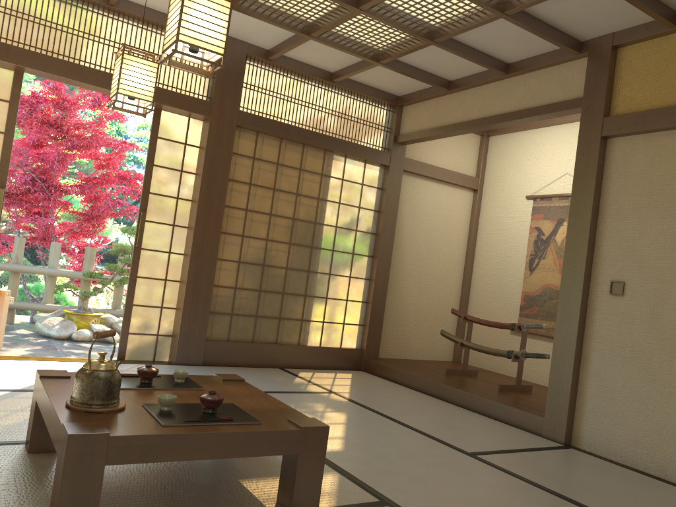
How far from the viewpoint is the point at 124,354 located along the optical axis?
16.8ft

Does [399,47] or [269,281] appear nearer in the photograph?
[399,47]

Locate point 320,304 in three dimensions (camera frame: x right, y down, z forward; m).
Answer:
(-0.18, 0.53, 6.05)

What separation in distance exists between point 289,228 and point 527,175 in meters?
2.78

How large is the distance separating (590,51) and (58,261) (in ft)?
20.4

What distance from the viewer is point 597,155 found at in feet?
13.9

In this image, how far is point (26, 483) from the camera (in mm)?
2291

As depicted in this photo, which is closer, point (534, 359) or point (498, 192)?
point (534, 359)

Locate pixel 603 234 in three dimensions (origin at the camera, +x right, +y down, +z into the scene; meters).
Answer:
(1.90, -0.13, 4.20)

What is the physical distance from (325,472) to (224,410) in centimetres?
73

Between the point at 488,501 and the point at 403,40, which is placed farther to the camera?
the point at 403,40

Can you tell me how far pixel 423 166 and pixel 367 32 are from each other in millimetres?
2142

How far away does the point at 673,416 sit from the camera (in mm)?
3636

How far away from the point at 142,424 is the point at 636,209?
3.46 metres

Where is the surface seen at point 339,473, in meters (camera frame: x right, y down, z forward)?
(0.01, 1.09, 2.91)

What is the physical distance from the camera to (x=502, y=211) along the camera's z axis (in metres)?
6.80

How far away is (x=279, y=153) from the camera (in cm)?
572

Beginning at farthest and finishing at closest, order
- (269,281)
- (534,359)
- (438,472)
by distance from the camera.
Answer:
(534,359), (269,281), (438,472)

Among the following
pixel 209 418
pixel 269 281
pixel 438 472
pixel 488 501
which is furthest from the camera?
pixel 269 281

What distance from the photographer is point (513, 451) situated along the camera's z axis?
3.75 metres

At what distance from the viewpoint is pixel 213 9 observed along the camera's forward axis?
2.54 meters

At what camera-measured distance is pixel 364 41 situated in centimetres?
504

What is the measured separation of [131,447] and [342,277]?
14.1ft
